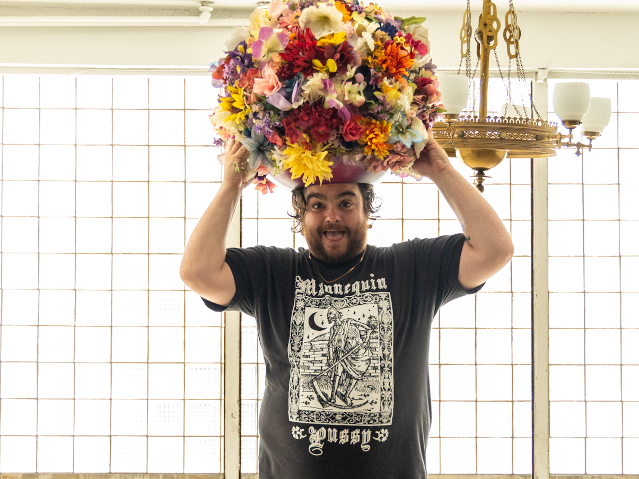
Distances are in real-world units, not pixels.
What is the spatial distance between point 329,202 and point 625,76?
312 centimetres

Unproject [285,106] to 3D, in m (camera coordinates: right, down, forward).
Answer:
(-0.07, -0.27, 1.57)

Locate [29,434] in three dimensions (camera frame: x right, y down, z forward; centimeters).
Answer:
(-166, 112, 429)

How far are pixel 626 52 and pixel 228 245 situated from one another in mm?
2424

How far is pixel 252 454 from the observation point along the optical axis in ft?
14.0

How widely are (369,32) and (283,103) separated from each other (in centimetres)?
25

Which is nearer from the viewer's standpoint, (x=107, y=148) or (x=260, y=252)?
(x=260, y=252)

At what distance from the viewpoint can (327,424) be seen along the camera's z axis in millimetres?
1654

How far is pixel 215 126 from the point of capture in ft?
5.89

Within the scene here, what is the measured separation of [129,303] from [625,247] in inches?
113

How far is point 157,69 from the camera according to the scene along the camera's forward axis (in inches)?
165

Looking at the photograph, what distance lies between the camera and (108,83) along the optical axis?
4334 mm

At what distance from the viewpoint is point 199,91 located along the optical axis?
172 inches

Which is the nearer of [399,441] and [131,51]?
[399,441]

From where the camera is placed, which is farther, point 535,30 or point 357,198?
point 535,30

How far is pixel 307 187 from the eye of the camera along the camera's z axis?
171cm

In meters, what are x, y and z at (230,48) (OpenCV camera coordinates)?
(-0.20, -0.43, 1.71)

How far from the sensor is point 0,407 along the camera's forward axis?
14.0 ft

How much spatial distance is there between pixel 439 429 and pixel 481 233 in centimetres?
289

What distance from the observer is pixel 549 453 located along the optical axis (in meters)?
4.24

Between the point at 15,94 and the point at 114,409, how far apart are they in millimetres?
1886
